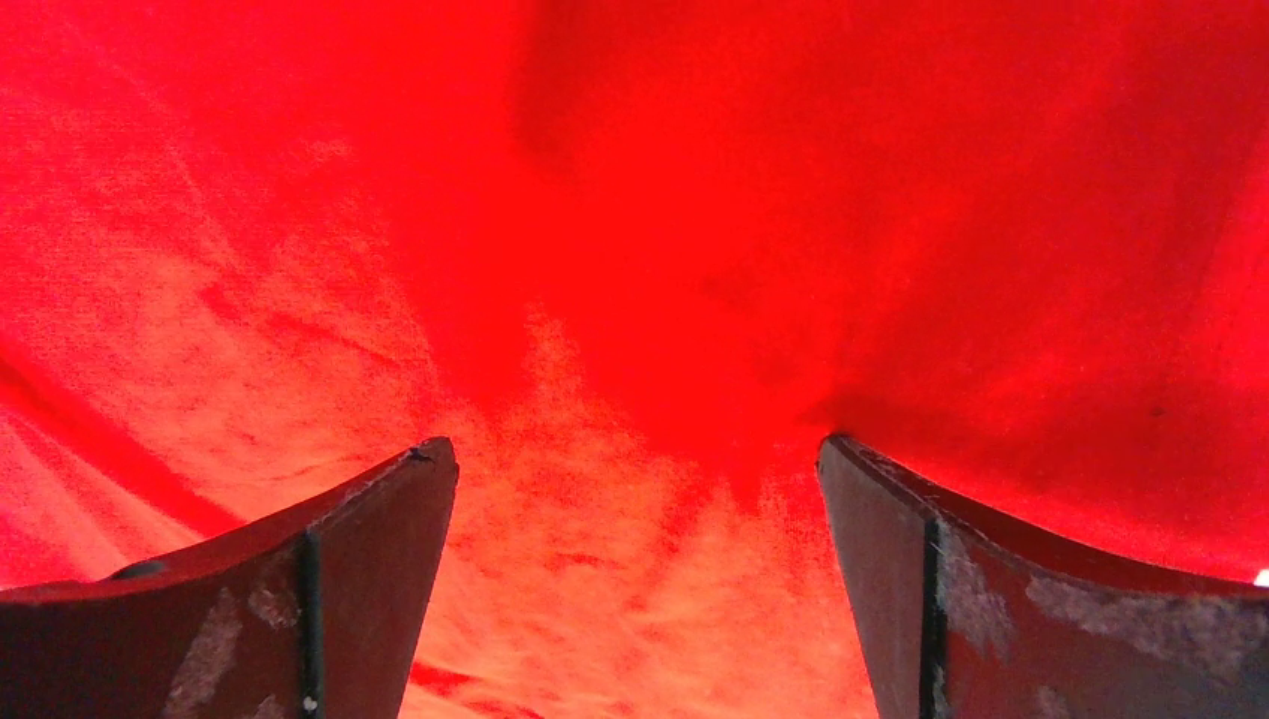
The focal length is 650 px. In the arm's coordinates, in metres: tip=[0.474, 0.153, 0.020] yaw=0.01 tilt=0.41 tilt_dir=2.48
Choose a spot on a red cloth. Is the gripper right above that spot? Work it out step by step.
Red cloth: at (627, 240)
Where the gripper would land: (656, 408)
Gap right in the image ≈ -0.007 m
Gap up in the image ≈ 0.045 m
Image right, in the arm's axes = (cos(yaw), sin(yaw)) = (cos(0.01), sin(0.01)) = (1.000, 0.010)
Image up, in the arm's axes = (-sin(yaw), cos(yaw)) = (-0.010, 1.000)
Move = gap right * image right + gap up * image up = -0.007 * (1.000, 0.010) + 0.045 * (-0.010, 1.000) = (-0.007, 0.045) m
Target = tip + move = (0.474, 0.153) + (-0.007, 0.045) = (0.467, 0.198) m
Distance to move = sqrt((-0.007)^2 + 0.045^2) = 0.046 m
Lined up (within 0.02 m)? 0.046 >= 0.02, so no
